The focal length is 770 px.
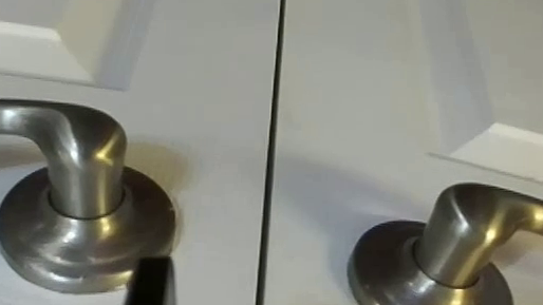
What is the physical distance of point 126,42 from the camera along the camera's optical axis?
40.1cm

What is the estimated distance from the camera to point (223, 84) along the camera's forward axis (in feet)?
1.275

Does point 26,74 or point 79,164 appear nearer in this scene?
point 79,164

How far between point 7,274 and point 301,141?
15.4cm

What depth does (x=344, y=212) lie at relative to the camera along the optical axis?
0.336 m

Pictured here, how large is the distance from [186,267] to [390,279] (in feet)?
0.254

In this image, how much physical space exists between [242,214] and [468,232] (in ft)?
0.306

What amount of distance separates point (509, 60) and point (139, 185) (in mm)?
273

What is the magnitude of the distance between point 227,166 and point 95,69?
0.292 feet

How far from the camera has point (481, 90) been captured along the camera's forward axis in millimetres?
443

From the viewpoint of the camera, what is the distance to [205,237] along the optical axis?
0.996ft

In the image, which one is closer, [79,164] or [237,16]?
[79,164]

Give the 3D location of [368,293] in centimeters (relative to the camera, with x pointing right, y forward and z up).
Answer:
(3.7, 29.2, -5.4)

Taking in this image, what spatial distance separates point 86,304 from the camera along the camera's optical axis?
268 mm

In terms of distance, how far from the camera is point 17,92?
1.148ft

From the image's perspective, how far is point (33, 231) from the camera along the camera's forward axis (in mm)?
276

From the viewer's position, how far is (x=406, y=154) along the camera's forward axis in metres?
0.380

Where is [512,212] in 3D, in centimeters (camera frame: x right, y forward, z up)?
(8.4, 27.4, -2.1)

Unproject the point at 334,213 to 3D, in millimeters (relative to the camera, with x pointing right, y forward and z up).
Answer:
(27, 335, -27)

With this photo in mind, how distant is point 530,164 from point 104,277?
9.17 inches

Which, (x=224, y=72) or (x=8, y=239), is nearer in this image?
(x=8, y=239)
